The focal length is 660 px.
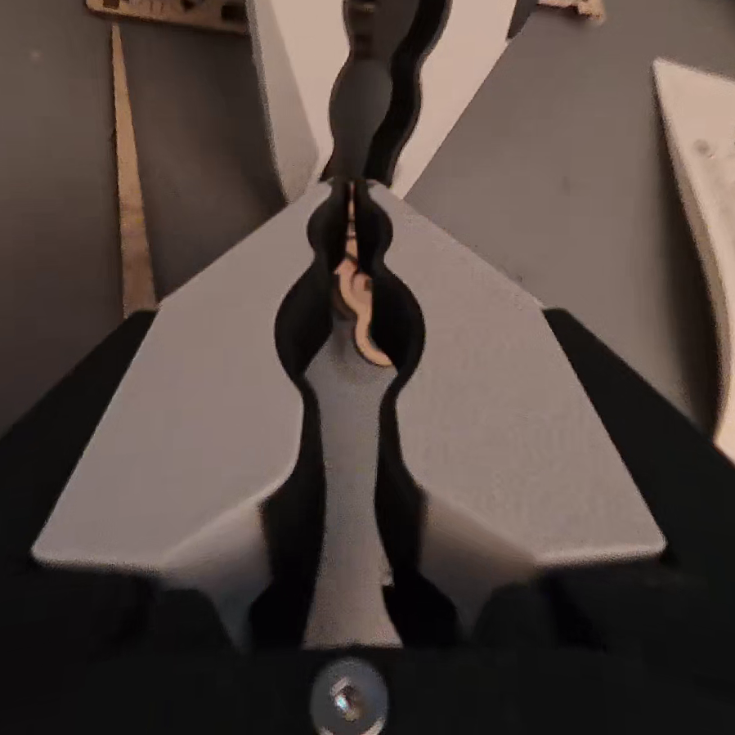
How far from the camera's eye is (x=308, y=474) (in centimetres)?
8.1

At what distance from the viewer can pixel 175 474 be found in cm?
7.6

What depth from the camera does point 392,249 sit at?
0.107m

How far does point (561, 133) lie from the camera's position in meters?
0.219

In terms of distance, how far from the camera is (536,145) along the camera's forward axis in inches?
8.47

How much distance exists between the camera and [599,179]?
219mm

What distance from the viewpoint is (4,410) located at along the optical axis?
154mm

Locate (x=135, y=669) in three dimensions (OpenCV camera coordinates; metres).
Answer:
(-0.018, 0.022, 0.058)

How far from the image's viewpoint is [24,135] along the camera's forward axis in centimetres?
16.8

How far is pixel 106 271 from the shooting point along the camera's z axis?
0.546 feet
